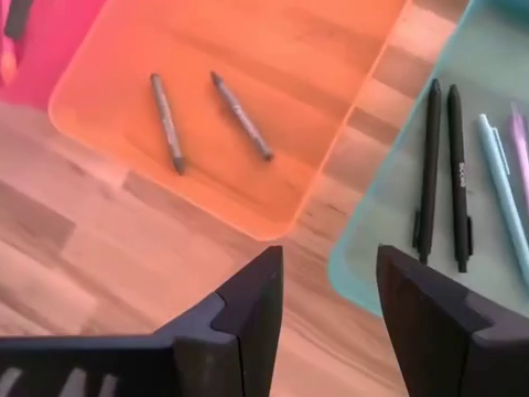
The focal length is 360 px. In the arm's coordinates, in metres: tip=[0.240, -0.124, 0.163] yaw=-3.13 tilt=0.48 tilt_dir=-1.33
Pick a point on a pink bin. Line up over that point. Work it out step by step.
Pink bin: pixel (60, 20)
Where the gripper would land: (340, 246)
Gap right in the picture ≈ -0.249 m
Gap up in the picture ≈ 0.202 m
Picture right, in the arm's axes = (cos(yaw), sin(yaw)) = (cos(-3.13), sin(-3.13)) = (-1.000, -0.012)
Picture up, in the arm's axes = (-sin(yaw), cos(yaw)) = (0.012, -1.000)
Move = gap right · picture right + gap up · picture up = -0.249 · (-1.000, -0.012) + 0.202 · (0.012, -1.000) = (0.251, -0.199) m
Goal = tip + move = (0.240, -0.124) + (0.251, -0.199) = (0.491, -0.323) m
Distance to move = √(0.251² + (-0.199)²) = 0.320 m
Lined up already (within 0.02 m)? 0.320 ≥ 0.02, so no
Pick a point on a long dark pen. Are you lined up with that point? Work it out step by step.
Long dark pen: pixel (462, 220)
Where the gripper would land: (340, 246)
Gap right in the picture ≈ 0.092 m
Gap up in the picture ≈ 0.020 m
Picture right, in the arm's axes = (cos(yaw), sin(yaw)) = (cos(-3.13), sin(-3.13)) = (-1.000, -0.012)
Picture up, in the arm's axes = (-sin(yaw), cos(yaw)) = (0.012, -1.000)
Move = gap right · picture right + gap up · picture up = 0.092 · (-1.000, -0.012) + 0.020 · (0.012, -1.000) = (-0.092, -0.021) m
Goal = tip + move = (0.240, -0.124) + (-0.092, -0.021) = (0.148, -0.145) m
Distance to move = √((-0.092)² + (-0.021)²) = 0.094 m
Lined up (within 0.02 m)? 0.094 ≥ 0.02, so no
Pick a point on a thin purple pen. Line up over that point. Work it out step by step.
Thin purple pen: pixel (520, 130)
Where the gripper would land: (340, 246)
Gap right in the picture ≈ 0.140 m
Gap up in the picture ≈ 0.089 m
Picture right, in the arm's axes = (cos(yaw), sin(yaw)) = (cos(-3.13), sin(-3.13)) = (-1.000, -0.012)
Picture up, in the arm's axes = (-sin(yaw), cos(yaw)) = (0.012, -1.000)
Move = gap right · picture right + gap up · picture up = 0.140 · (-1.000, -0.012) + 0.089 · (0.012, -1.000) = (-0.139, -0.091) m
Goal = tip + move = (0.240, -0.124) + (-0.139, -0.091) = (0.101, -0.215) m
Distance to move = √((-0.139)² + (-0.091)²) = 0.166 m
Lined up already (within 0.02 m)? 0.166 ≥ 0.02, so no
